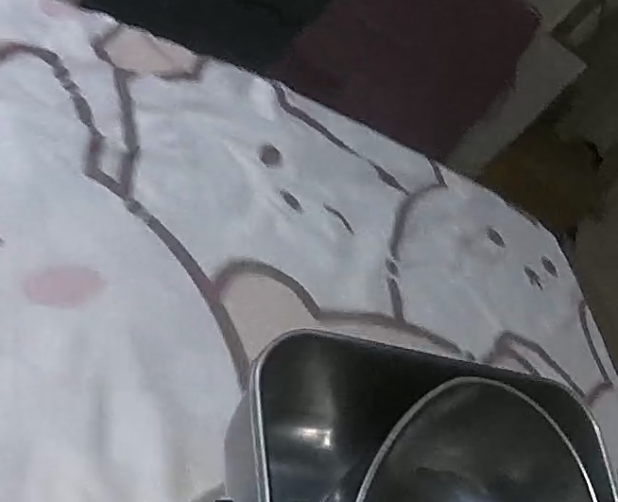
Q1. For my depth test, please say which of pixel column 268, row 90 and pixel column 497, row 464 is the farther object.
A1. Pixel column 268, row 90

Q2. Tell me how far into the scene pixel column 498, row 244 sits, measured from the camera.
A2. About 711 millimetres

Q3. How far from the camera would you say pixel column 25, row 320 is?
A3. About 335 millimetres

